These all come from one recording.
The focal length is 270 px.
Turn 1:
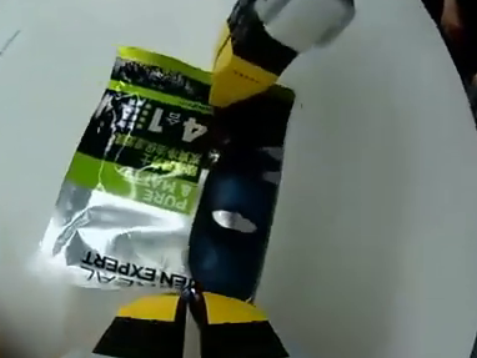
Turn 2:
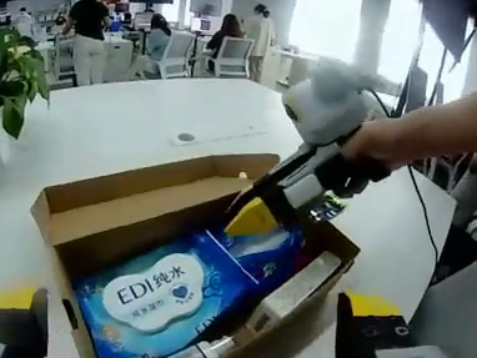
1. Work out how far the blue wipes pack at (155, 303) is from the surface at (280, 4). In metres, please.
6.032
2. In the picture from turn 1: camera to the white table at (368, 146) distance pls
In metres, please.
0.173
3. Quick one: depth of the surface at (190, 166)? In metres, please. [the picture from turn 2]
0.451
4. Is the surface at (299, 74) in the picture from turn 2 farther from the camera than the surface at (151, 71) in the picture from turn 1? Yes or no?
Yes
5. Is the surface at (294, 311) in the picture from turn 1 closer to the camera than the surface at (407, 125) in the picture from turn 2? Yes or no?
Yes
